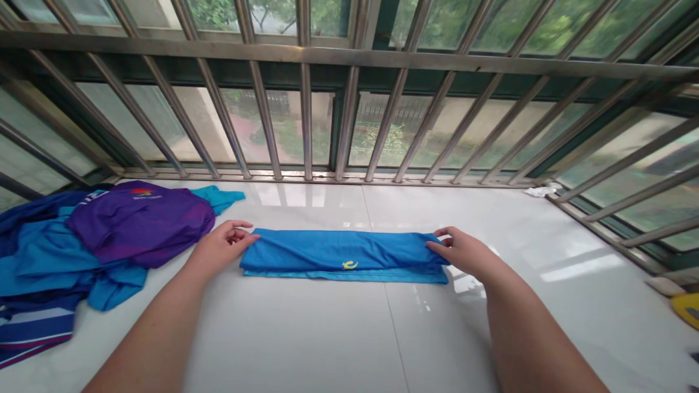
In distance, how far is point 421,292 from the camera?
424 mm

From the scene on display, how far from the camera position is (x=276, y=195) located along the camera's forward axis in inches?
29.25

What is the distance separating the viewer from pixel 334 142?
635 millimetres

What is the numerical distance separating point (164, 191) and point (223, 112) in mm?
301

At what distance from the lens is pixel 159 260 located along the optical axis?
15.23 inches

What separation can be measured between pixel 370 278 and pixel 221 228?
33.0 centimetres

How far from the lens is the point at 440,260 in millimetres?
442

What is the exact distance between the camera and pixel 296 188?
714 millimetres

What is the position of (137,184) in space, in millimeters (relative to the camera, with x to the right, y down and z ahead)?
(-527, -39, 445)

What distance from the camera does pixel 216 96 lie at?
0.40 metres

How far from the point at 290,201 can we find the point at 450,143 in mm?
598

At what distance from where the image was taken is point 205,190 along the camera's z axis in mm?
543

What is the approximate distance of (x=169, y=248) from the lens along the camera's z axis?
0.40 metres

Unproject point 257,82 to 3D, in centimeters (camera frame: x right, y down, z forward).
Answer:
(-19.2, -31.3, 38.5)

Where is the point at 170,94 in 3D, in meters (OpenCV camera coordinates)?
(-0.389, -0.294, 0.384)

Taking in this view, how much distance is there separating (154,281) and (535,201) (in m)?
1.09
